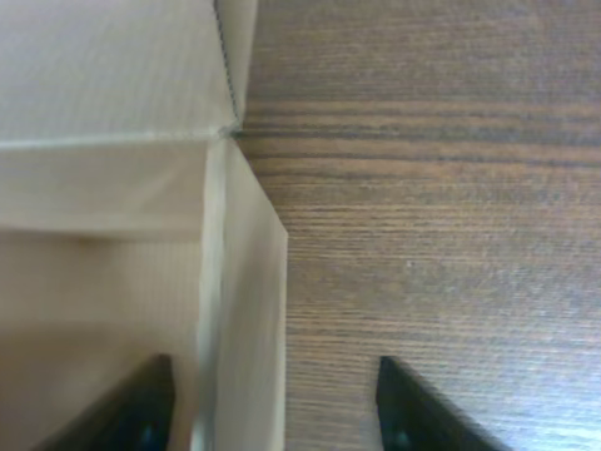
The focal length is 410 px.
Operator: Quick one: depth of the spot at pixel x=234, y=114? Report lengths in mm. Leave out the unit.
Robot: 88
Operator: What's the camera's distance to the spot at pixel x=362, y=416? Report lengths in mm. Leave out the unit.
Robot: 164
Operator: Which is at less depth: the spot at pixel x=133, y=189 or the spot at pixel x=218, y=332?
Robot: spot at pixel x=218, y=332
Operator: Okay, how far behind the spot at pixel x=124, y=57 does the spot at pixel x=79, y=410 sit? Report lengths in mm. Leave out the unit.
Robot: 79
Operator: Can you measure the spot at pixel x=234, y=114 to the spot at pixel x=416, y=431? Report lengths in mm. Leave out the unit.
Robot: 71
Operator: How far back from the lens is the spot at pixel x=416, y=431? Report lengths in mm. Leave out the unit.
Robot: 71
